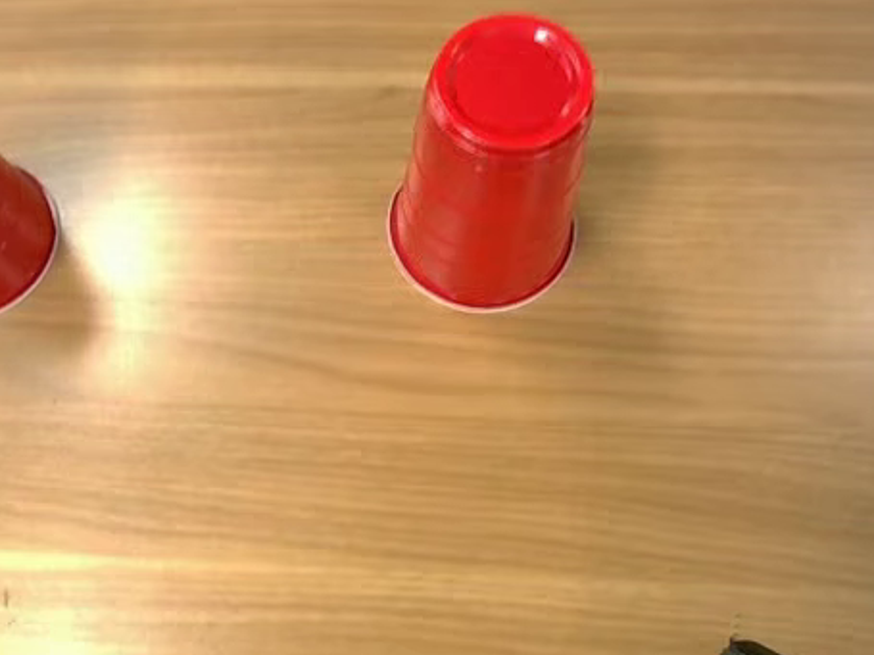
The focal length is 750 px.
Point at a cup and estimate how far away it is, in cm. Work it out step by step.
Pixel: (483, 233)
Endpoints: (471, 310), (509, 15)
Apparent size = √((509 − 471)² + (310 − 15)²) = 297 px
Actual size ≈ 13.6 cm
Distance from the camera = focal length × actual size ÷ apparent size = 750 × 13.6 ÷ 297 = 34.3 cm
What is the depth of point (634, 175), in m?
0.393
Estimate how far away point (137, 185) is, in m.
0.409
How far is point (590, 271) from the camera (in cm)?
38.1
